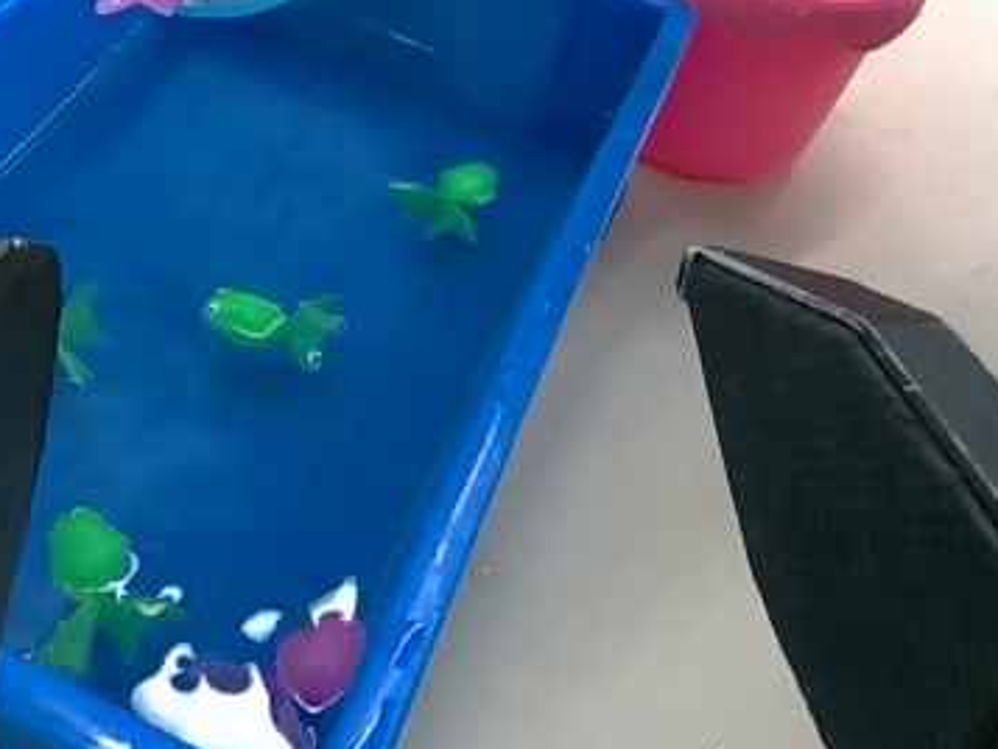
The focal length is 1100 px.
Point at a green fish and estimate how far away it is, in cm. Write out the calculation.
Pixel: (465, 188)
Opposite edges: (401, 202), (490, 202)
Apparent span = 490 − 401 = 89 px
True span ≈ 3.1 cm
Distance = focal length × true span / apparent span = 1100 × 3.1 / 89 = 38.3 cm
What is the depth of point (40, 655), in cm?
24.0
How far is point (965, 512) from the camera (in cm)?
6.1
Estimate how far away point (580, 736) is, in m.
0.255
